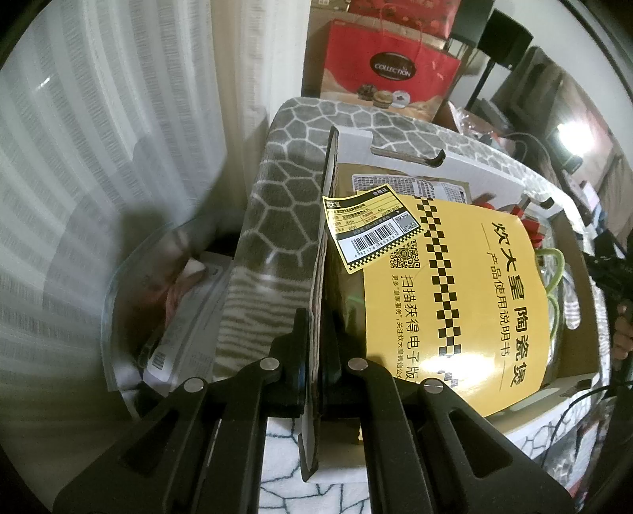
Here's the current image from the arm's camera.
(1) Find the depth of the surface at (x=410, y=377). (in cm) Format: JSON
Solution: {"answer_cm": 8.4}
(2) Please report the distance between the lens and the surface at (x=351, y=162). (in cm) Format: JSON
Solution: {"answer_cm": 14.5}
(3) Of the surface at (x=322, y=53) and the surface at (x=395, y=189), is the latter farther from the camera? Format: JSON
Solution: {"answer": false}
